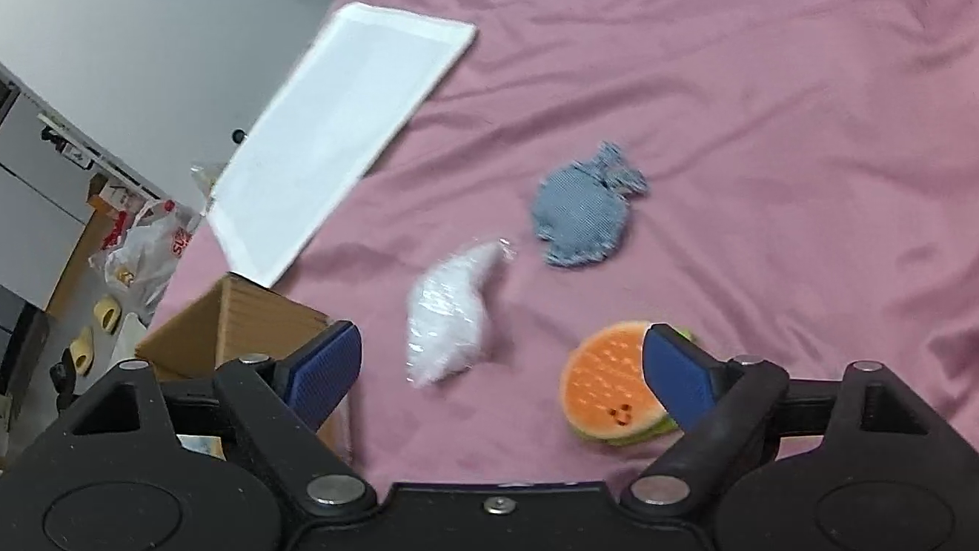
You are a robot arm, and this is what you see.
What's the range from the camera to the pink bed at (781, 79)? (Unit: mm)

Maybe 279 mm.

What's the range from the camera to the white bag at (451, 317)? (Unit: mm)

Maybe 281 mm.

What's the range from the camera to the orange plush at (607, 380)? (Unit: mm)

Maybe 218 mm.

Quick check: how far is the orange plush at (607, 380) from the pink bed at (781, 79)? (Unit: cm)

Straight line: 19.3 cm.

